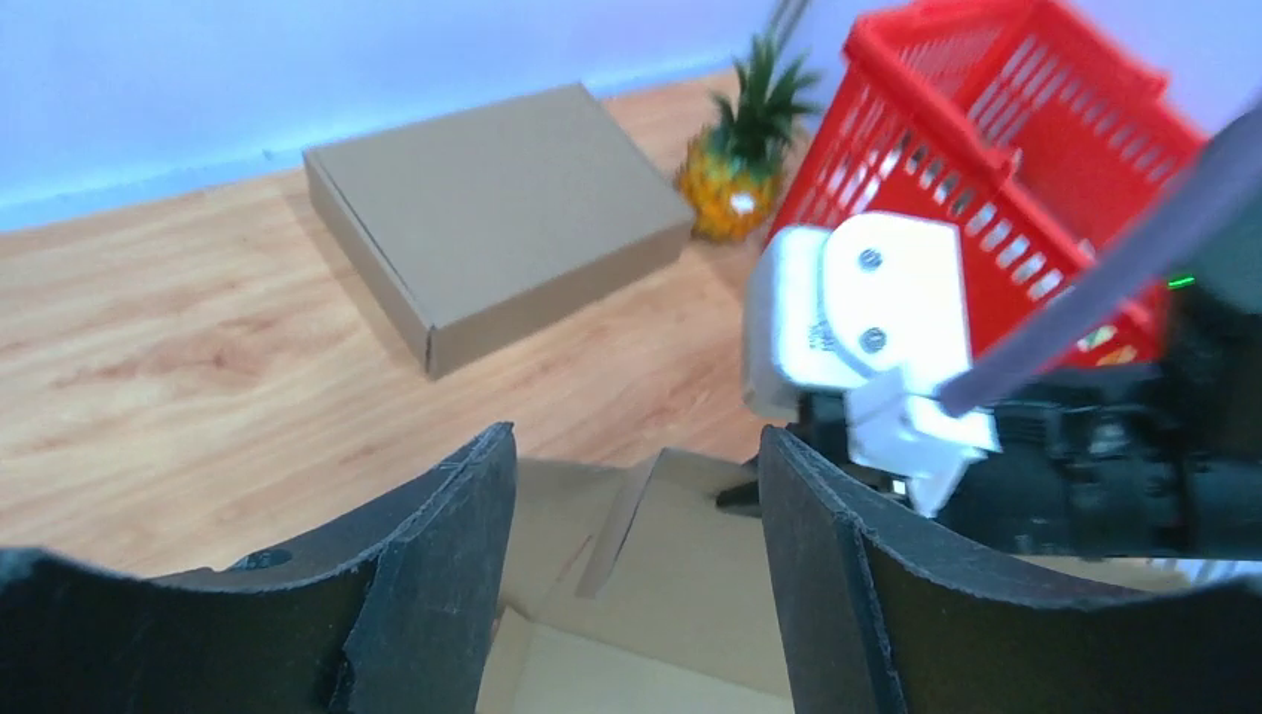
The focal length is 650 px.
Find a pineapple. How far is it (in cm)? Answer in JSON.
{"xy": [729, 179], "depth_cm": 57.0}
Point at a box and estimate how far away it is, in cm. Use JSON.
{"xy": [502, 208], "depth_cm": 50.2}
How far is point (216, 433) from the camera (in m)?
0.42
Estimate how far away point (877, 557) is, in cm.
7.9
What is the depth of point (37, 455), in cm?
37.9
